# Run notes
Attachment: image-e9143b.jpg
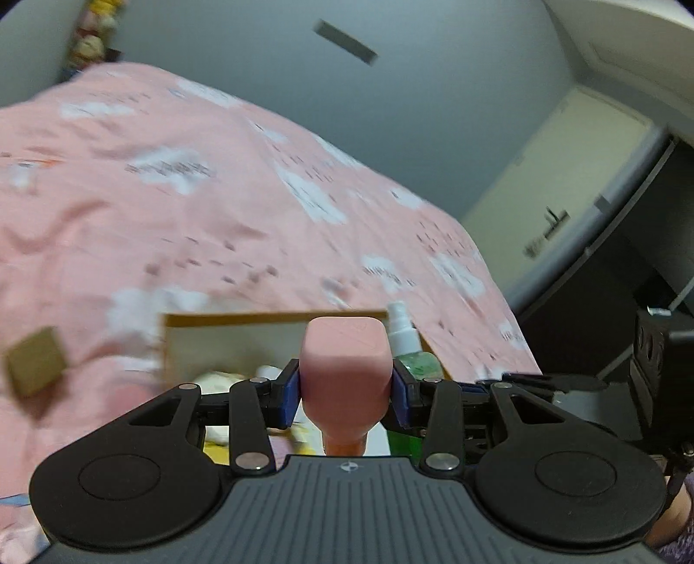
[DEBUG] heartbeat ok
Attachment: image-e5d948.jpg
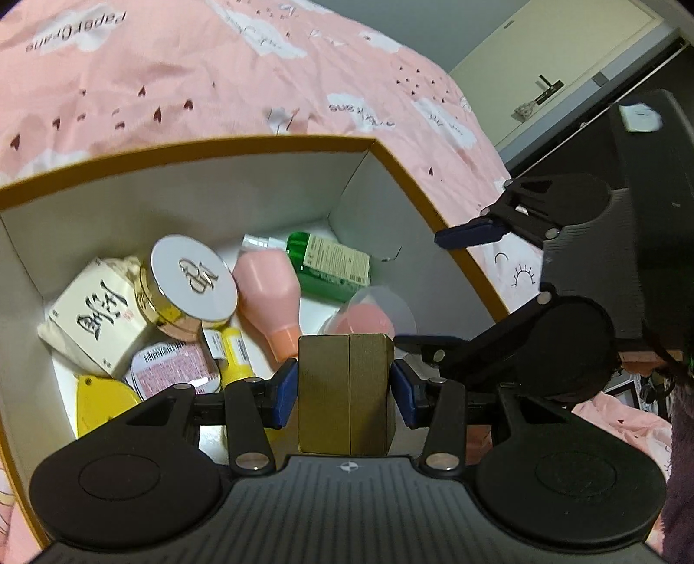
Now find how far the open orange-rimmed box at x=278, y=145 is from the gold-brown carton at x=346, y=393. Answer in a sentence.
The distance of the gold-brown carton at x=346, y=393 from the open orange-rimmed box at x=278, y=145 is about 6.6 inches.
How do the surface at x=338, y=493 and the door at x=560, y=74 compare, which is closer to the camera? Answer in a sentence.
For the surface at x=338, y=493 versus the door at x=560, y=74, closer to the camera is the surface at x=338, y=493.
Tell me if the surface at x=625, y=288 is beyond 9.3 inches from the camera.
no
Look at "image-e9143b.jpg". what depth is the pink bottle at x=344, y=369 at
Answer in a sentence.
Along the camera's viewing axis, the pink bottle at x=344, y=369 is 4.7 inches out.
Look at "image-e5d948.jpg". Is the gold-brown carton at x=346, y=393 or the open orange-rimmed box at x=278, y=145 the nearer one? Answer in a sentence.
Looking at the gold-brown carton at x=346, y=393 and the open orange-rimmed box at x=278, y=145, the camera sits closer to the gold-brown carton.
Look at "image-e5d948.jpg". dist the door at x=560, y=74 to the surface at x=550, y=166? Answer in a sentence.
The direct distance between the door at x=560, y=74 and the surface at x=550, y=166 works out to 26.1 inches.
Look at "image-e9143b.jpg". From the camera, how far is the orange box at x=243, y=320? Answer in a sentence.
The distance between the lens and the orange box at x=243, y=320 is 11.7 inches.
